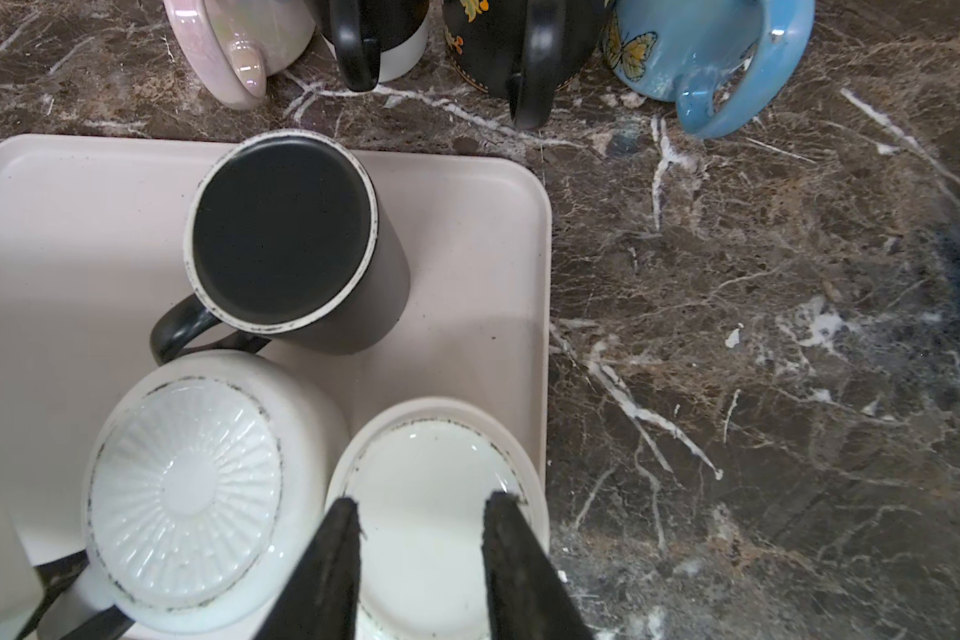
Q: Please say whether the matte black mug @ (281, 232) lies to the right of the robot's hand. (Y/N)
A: N.
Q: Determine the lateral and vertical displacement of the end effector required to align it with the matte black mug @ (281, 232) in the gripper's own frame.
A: Left: 5.4 cm; up: 2.1 cm.
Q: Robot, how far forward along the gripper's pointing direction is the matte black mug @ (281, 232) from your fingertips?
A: Roughly 10.0 cm.
